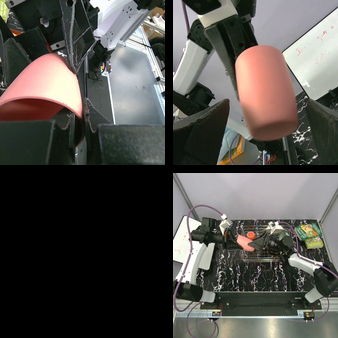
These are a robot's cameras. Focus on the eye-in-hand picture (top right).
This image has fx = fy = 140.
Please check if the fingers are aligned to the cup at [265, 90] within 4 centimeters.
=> yes
